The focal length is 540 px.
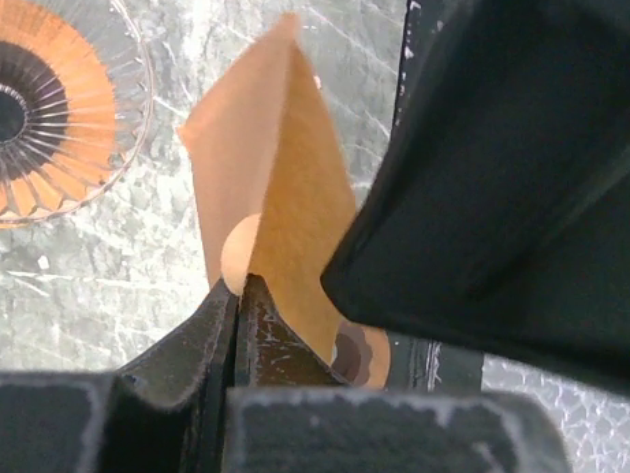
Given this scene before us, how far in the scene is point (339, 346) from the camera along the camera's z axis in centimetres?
43.5

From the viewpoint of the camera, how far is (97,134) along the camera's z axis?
228mm

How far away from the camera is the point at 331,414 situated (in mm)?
33

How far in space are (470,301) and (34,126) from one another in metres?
0.21

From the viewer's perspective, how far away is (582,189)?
7.3cm

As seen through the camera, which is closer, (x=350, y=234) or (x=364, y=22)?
(x=350, y=234)

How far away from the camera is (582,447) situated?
552 mm

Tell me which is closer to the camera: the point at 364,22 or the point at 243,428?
the point at 243,428

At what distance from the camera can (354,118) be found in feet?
1.44

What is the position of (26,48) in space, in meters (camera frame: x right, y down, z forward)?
(-0.122, -0.080, 0.214)

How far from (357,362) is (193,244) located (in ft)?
0.52

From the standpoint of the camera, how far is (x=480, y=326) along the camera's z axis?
92mm

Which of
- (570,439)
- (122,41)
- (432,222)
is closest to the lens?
(432,222)

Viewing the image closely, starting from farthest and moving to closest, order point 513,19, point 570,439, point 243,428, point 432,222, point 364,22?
1. point 570,439
2. point 364,22
3. point 432,222
4. point 513,19
5. point 243,428

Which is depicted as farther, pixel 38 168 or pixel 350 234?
pixel 38 168

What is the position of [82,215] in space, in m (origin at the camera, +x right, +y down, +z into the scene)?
(-0.162, -0.015, 0.359)

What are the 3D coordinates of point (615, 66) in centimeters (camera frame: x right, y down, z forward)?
(3.5, -2.0, 6.5)

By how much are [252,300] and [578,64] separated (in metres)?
0.08

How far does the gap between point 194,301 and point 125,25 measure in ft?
0.79

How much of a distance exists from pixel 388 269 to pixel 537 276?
27mm

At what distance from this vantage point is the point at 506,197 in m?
0.08

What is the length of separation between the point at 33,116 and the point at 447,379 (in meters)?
0.39

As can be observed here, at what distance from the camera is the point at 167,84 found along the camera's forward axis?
1.239 feet
